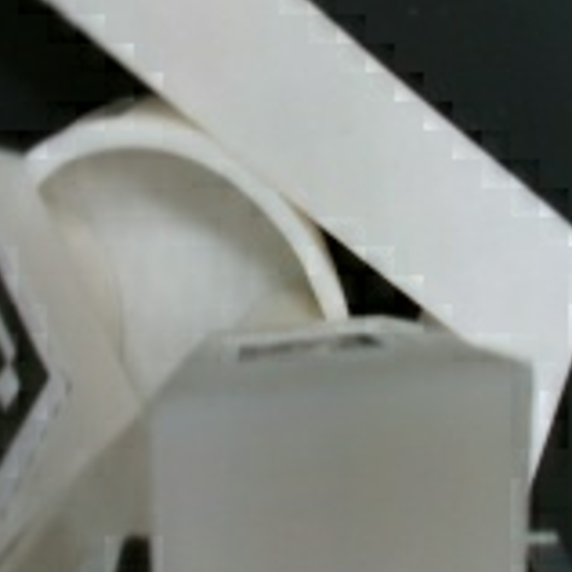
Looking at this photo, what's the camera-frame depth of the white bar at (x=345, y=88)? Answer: ~10.6 cm
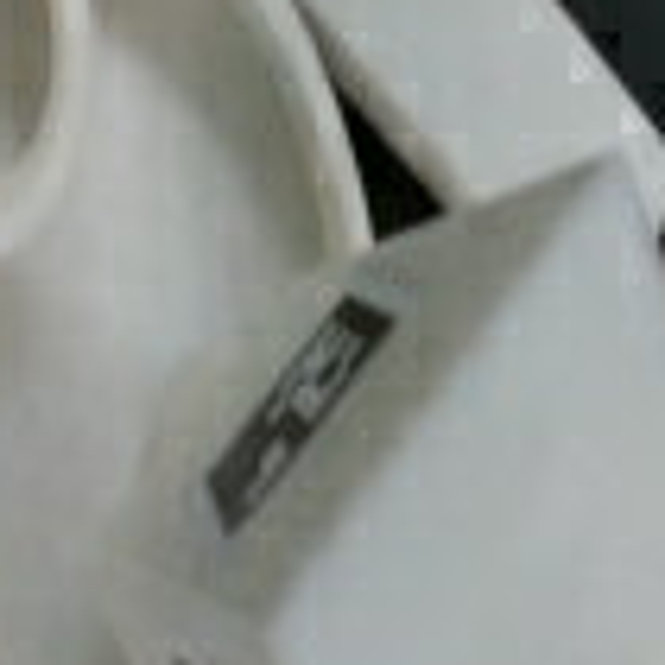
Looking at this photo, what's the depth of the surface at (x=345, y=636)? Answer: ~7.7 cm
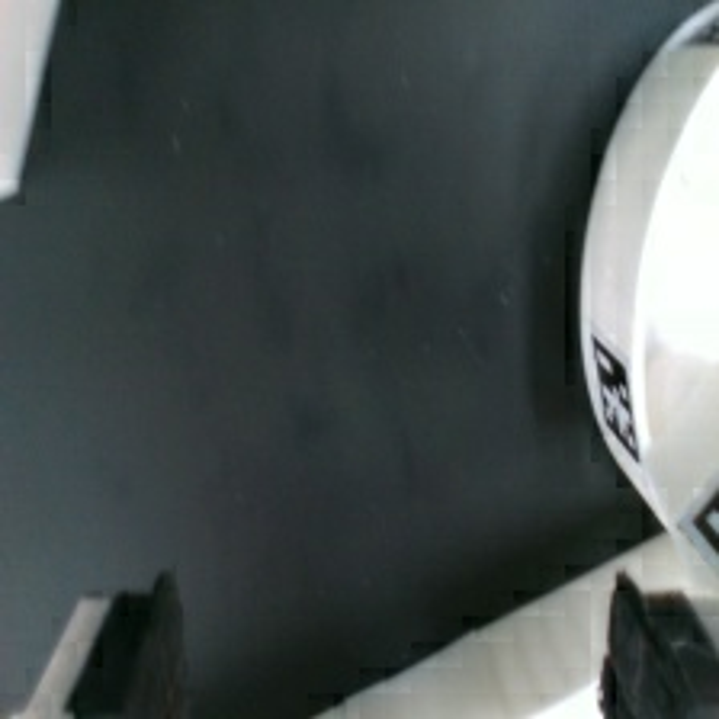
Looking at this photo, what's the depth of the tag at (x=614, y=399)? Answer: ~15.6 cm
